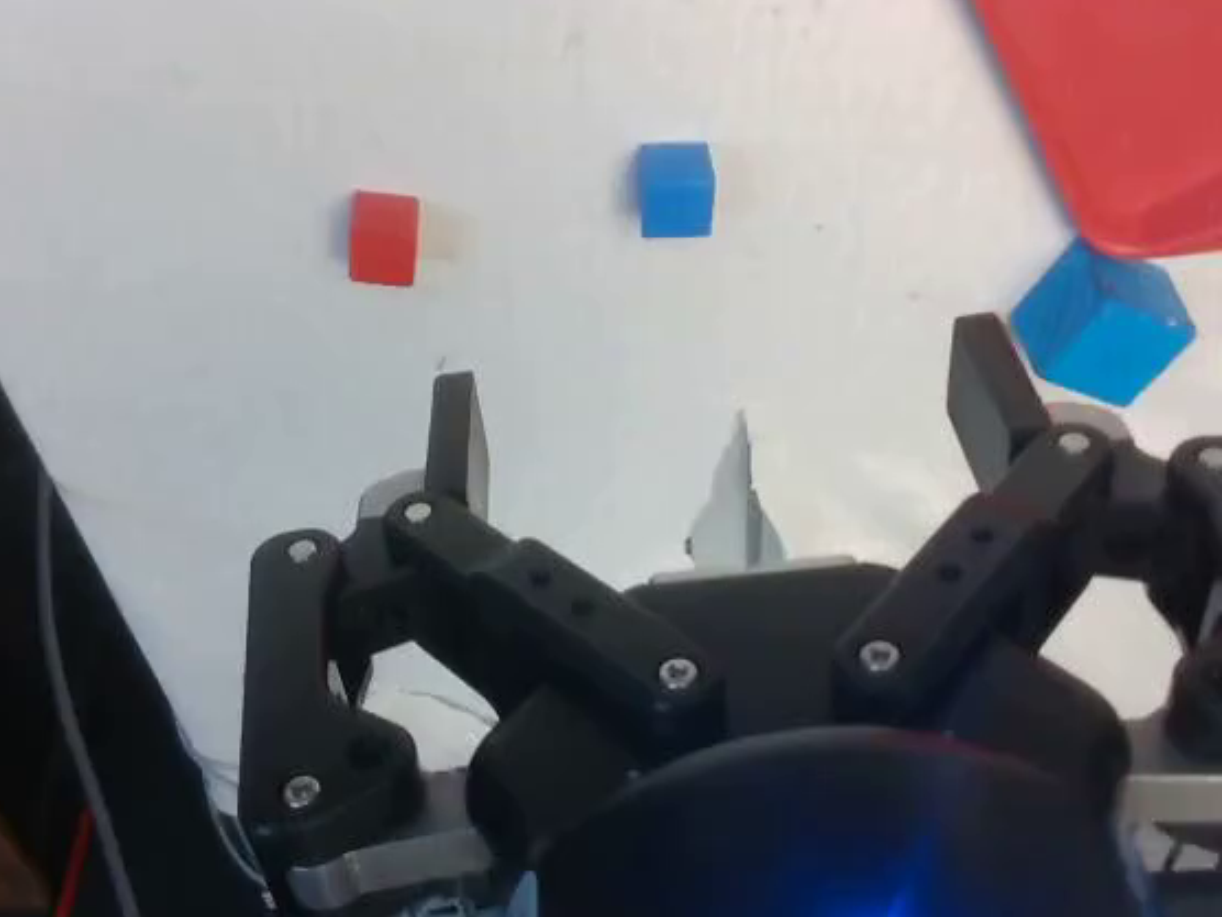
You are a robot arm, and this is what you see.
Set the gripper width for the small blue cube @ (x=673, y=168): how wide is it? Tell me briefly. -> The small blue cube @ (x=673, y=168) is roughly 31 millimeters across.
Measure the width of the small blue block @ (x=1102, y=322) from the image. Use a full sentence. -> To grasp the small blue block @ (x=1102, y=322), the gripper must open about 65 millimeters.
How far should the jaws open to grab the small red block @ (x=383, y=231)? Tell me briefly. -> Width-wise, the small red block @ (x=383, y=231) comes in at 29 millimeters.
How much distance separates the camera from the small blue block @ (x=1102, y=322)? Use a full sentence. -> The distance between the camera and the small blue block @ (x=1102, y=322) comes out to 583 millimeters.
